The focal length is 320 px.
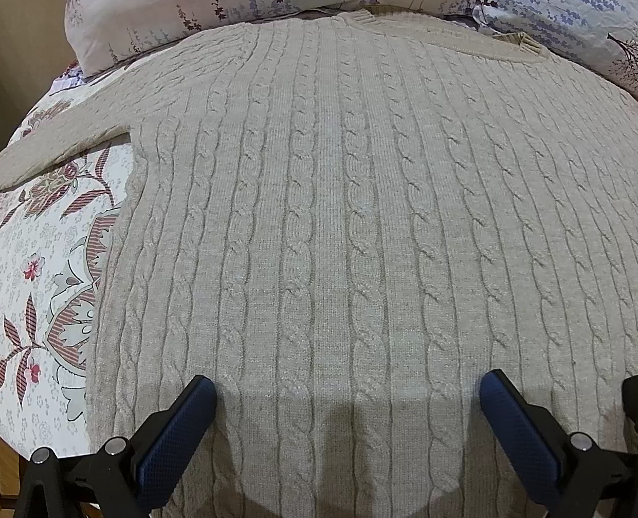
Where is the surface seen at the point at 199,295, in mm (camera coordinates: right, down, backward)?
(-49, 14, -124)

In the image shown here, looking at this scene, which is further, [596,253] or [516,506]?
[596,253]

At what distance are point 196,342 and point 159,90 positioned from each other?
218 millimetres

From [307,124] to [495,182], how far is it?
10.3 centimetres

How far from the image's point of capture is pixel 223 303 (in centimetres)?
12.1

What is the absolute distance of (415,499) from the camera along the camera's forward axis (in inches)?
3.18

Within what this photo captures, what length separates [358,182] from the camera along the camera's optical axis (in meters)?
0.142

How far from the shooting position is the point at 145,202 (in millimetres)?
152

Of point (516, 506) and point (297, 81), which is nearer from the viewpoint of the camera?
point (516, 506)

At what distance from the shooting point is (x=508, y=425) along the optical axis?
7.2cm

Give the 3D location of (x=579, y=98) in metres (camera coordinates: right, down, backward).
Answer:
(0.227, -0.155, -0.187)

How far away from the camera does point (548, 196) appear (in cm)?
13.2

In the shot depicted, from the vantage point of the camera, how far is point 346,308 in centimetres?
11.5

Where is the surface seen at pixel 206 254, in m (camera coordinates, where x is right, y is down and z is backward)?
(-0.049, -0.003, -0.132)

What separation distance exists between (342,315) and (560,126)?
0.204 meters

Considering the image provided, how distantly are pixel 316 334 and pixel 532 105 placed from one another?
0.221 metres

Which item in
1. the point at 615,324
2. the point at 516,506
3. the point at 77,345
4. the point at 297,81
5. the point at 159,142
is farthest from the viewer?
the point at 297,81

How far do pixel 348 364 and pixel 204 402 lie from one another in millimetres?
52

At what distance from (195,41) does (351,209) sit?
25.1cm

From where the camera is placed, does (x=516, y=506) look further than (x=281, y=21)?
No

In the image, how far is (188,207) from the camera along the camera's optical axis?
0.146 meters

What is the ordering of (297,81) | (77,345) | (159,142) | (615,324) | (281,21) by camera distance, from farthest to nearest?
(281,21) → (297,81) → (159,142) → (77,345) → (615,324)

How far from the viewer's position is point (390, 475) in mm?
86
